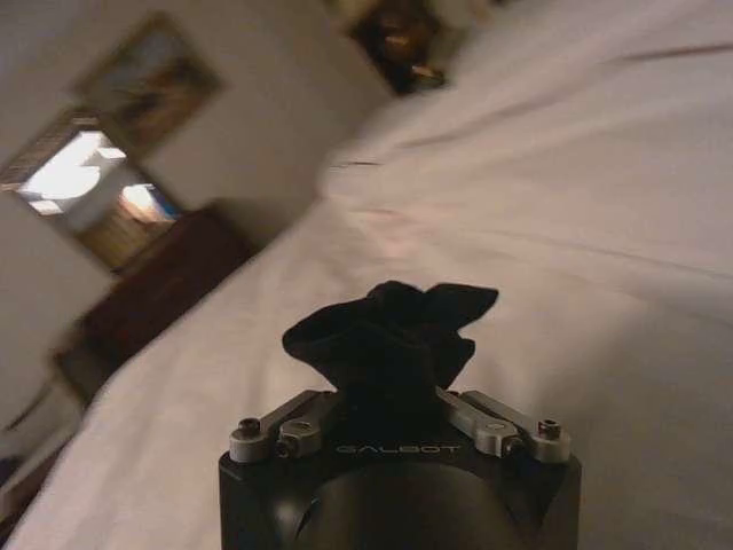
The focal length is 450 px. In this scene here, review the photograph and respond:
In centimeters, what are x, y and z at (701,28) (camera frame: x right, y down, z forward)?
(23.6, -17.5, 31.1)

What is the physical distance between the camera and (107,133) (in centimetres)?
295.4

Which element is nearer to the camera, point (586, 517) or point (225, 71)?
point (586, 517)

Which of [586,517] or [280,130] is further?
[280,130]

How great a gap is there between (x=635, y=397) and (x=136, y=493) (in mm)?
649

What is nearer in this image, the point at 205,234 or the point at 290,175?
the point at 205,234

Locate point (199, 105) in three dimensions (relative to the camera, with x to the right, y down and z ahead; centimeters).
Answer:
(-111.0, -119.0, 305.3)

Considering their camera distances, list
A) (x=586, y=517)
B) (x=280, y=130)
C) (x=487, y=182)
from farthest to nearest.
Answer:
(x=280, y=130) → (x=487, y=182) → (x=586, y=517)

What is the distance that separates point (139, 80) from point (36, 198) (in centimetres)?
103.3

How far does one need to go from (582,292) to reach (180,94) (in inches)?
128.42

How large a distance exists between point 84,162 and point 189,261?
39.41 inches

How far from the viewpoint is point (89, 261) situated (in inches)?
122.24

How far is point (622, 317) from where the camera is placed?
0.975 feet

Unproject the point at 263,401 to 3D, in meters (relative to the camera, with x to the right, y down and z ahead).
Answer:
(-0.125, 0.156, 0.573)

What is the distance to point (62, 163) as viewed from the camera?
291.5cm

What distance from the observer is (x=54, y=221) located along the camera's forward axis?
9.803 feet

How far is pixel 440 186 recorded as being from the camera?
21.90 inches

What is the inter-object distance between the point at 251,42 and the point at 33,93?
1.412m

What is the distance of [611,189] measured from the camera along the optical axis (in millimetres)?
309

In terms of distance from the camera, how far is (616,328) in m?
0.295

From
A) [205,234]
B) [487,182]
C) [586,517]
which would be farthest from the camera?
[205,234]

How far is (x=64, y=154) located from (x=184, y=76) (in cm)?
93.6

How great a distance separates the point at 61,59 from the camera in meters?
2.802
